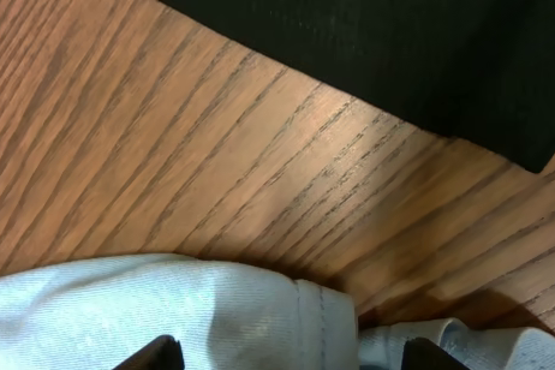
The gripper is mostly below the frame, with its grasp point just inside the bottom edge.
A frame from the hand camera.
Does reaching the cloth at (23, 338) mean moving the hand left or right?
left

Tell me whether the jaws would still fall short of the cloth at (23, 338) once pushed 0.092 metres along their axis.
no

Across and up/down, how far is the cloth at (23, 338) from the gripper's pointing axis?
left 0.099 metres, down 0.029 metres

